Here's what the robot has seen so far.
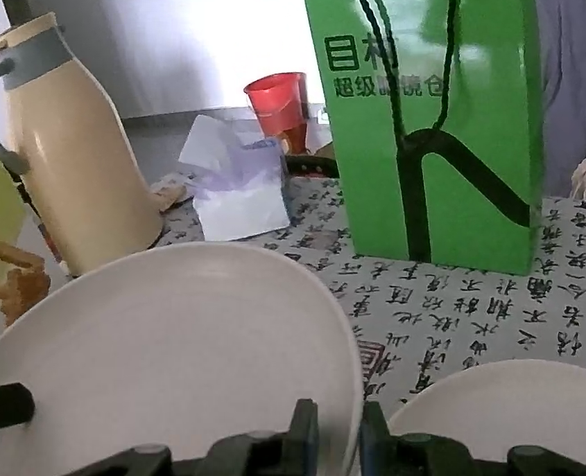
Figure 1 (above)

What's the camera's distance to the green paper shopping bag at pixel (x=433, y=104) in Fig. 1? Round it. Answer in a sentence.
The distance between the lens and the green paper shopping bag at pixel (x=433, y=104) in Fig. 1 is 39 cm.

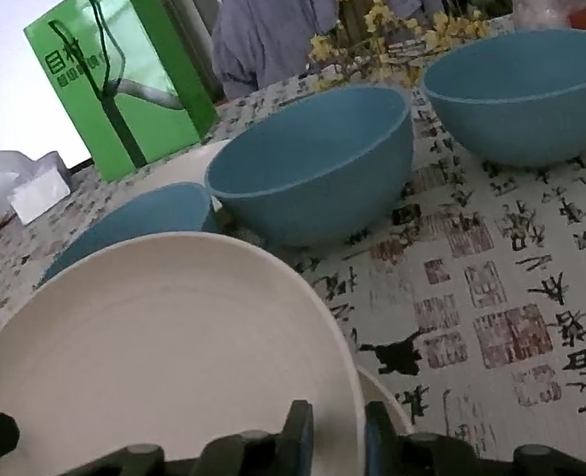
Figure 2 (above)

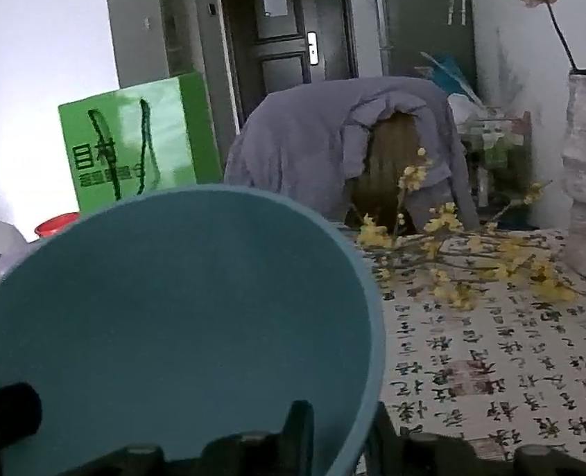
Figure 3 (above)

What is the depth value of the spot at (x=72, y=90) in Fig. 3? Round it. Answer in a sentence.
From the lens, the spot at (x=72, y=90) in Fig. 3 is about 284 cm away.

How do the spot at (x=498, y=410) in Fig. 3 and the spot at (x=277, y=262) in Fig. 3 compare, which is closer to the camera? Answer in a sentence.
Of the spot at (x=498, y=410) in Fig. 3 and the spot at (x=277, y=262) in Fig. 3, the lower depth value goes to the spot at (x=277, y=262) in Fig. 3.

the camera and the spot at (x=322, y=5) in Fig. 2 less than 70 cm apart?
No.

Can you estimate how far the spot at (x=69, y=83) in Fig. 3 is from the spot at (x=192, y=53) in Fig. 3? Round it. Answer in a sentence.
The distance from the spot at (x=192, y=53) in Fig. 3 to the spot at (x=69, y=83) in Fig. 3 is 157 cm.

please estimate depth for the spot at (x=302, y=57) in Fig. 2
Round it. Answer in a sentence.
Measured from the camera, the spot at (x=302, y=57) in Fig. 2 is 126 cm away.

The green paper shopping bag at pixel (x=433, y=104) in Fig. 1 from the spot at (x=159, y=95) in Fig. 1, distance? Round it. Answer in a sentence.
The direct distance between the green paper shopping bag at pixel (x=433, y=104) in Fig. 1 and the spot at (x=159, y=95) in Fig. 1 works out to 361 cm.

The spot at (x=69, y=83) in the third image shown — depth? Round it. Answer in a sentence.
The spot at (x=69, y=83) in the third image shown has a depth from the camera of 282 cm.

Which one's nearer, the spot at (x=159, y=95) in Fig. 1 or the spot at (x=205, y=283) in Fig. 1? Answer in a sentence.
In the comparison between the spot at (x=159, y=95) in Fig. 1 and the spot at (x=205, y=283) in Fig. 1, the closer to the camera is the spot at (x=205, y=283) in Fig. 1.

